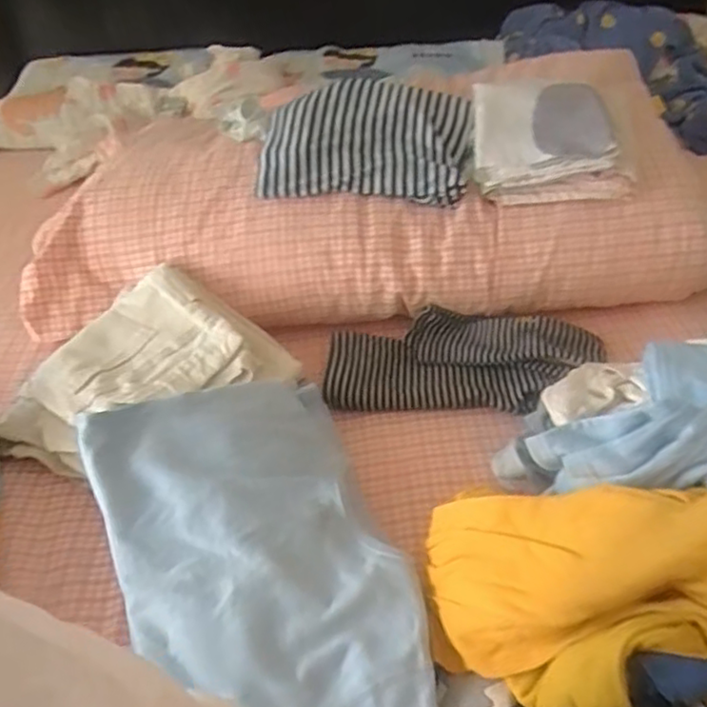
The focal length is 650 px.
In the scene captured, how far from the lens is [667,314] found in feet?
2.661

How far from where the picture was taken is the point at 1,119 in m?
1.237

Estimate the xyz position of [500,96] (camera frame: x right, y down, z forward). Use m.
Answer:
(0.198, -0.348, 0.866)

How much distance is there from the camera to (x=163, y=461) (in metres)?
0.581

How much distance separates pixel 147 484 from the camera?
1.866 ft

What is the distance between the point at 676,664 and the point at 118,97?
131.3 cm

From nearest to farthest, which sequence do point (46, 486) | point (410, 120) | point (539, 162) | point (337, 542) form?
point (337, 542), point (46, 486), point (539, 162), point (410, 120)

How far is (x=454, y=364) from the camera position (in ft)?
2.509

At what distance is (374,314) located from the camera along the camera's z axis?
80.9 cm

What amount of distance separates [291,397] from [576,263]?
0.377 meters

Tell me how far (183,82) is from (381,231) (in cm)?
71.4

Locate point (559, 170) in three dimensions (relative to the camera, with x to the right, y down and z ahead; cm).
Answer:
(24.9, -22.0, 77.0)

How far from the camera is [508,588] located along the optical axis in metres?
0.461

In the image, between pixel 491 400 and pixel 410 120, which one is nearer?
pixel 491 400

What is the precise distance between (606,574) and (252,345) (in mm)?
449

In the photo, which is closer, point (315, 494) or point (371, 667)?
point (371, 667)

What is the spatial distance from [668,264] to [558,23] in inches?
35.25

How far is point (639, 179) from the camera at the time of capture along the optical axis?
75.7 cm

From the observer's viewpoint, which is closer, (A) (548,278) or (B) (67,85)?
(A) (548,278)

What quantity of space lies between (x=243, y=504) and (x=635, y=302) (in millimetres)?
542

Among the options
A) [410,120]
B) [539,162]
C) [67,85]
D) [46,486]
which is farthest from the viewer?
[67,85]

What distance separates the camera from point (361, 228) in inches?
30.45

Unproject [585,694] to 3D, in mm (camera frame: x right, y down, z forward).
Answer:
(143, 209, 401)
